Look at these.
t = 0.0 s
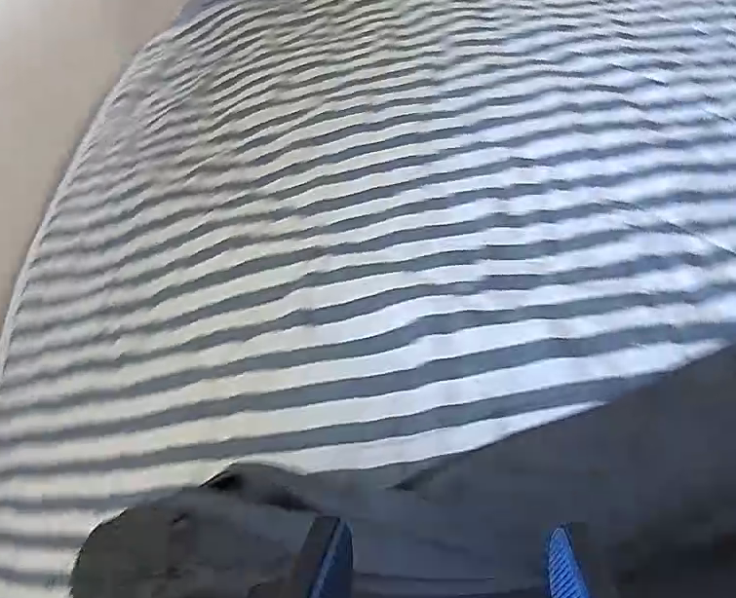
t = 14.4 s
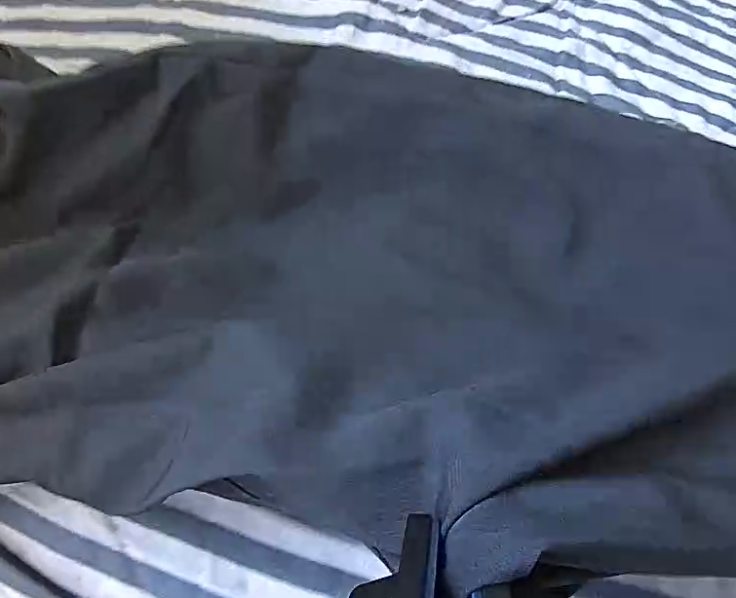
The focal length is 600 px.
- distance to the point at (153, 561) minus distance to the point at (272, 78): -3.2 centimeters.
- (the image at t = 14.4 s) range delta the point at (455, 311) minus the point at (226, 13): -12.6 centimeters.
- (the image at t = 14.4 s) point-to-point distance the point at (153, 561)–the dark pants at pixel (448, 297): 13.7 centimeters.
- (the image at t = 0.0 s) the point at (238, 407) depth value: 28.6 centimeters.
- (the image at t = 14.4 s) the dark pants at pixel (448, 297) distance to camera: 18.1 centimeters.
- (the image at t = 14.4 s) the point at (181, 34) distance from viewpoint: 29.8 centimeters.
